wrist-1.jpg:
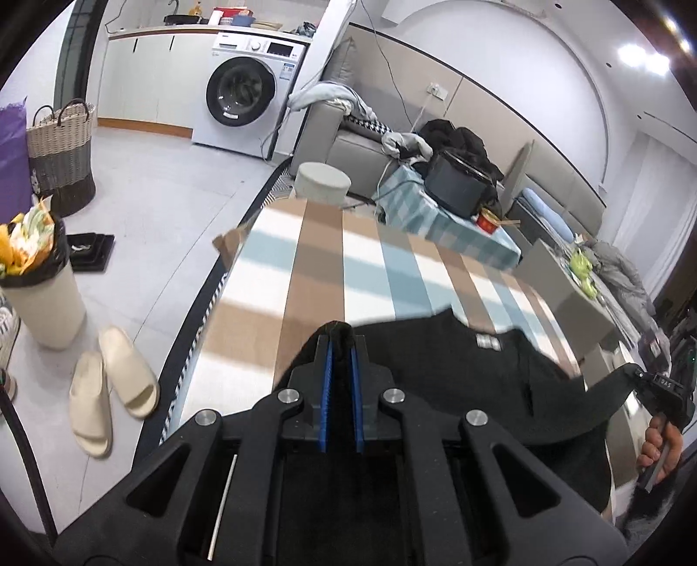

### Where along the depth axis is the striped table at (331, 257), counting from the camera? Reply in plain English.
About 38.7 centimeters.

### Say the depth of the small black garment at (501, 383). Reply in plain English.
About 28.3 centimeters.

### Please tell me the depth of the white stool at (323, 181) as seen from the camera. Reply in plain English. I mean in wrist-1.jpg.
About 137.2 centimeters.

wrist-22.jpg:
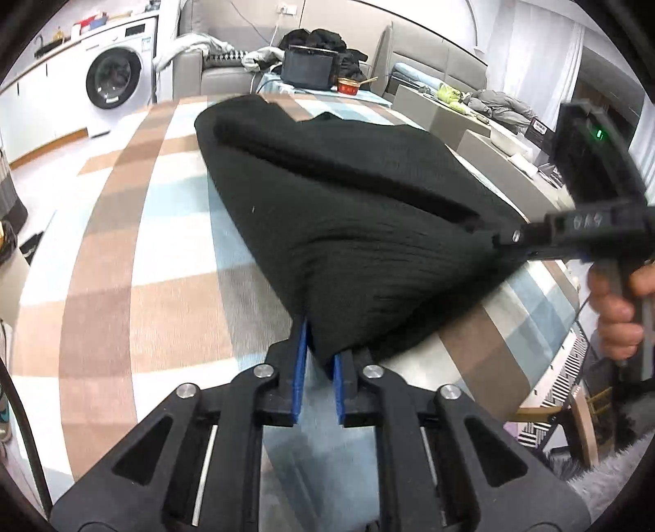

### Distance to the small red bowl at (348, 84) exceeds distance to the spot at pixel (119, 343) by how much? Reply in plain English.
102.9 centimeters more distance.

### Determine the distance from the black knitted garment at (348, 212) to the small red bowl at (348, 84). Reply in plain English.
It's about 135.2 centimeters.

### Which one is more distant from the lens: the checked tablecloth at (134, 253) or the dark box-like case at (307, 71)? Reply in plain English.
I'd go with the dark box-like case.

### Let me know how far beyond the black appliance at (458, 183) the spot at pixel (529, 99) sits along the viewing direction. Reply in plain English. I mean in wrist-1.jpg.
It's 83.5 centimeters farther away.

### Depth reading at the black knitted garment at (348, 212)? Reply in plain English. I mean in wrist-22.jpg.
I'd estimate 15.7 centimeters.

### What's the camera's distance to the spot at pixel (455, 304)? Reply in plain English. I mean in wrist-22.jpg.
17.6 centimeters.

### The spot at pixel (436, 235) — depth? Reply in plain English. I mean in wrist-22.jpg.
It's roughly 15.1 centimeters from the lens.

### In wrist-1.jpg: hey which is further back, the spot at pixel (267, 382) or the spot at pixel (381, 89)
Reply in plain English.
That would be the spot at pixel (381, 89).

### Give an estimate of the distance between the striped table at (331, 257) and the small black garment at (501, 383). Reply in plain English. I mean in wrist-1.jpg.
~29.7 centimeters

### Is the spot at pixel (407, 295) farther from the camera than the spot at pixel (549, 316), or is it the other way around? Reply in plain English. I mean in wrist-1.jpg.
The spot at pixel (549, 316) is deeper.

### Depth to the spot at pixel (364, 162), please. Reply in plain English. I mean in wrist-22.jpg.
Roughly 24.9 centimeters.

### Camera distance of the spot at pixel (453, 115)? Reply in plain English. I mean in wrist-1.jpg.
Around 212.8 centimeters.

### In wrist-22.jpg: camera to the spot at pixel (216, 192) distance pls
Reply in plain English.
23.6 centimeters from the camera.

